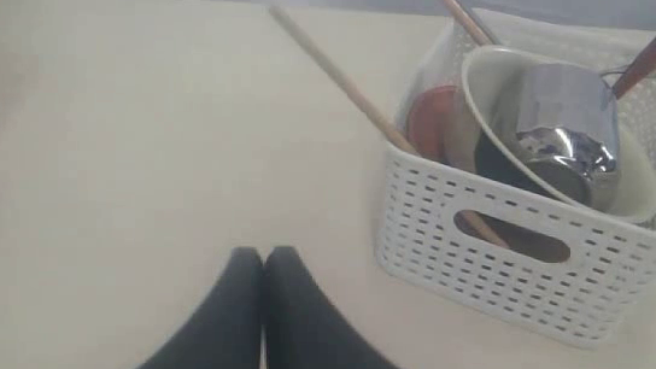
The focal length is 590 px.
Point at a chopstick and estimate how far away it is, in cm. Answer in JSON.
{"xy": [488, 233], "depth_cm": 30.9}
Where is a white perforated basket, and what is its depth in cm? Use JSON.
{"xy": [574, 302], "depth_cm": 31.2}
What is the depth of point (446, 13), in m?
0.970
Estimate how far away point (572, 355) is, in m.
0.332
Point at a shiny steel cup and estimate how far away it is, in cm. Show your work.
Pixel: (555, 118)
Endpoints: (510, 83), (618, 160)
Apparent span = sqrt((618 - 510)^2 + (160 - 83)^2) = 133 px
Physical span: about 7.6 cm
Depth = focal length * physical span / apparent span = 590 * 7.6 / 133 = 33.7 cm
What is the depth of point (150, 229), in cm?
38.4
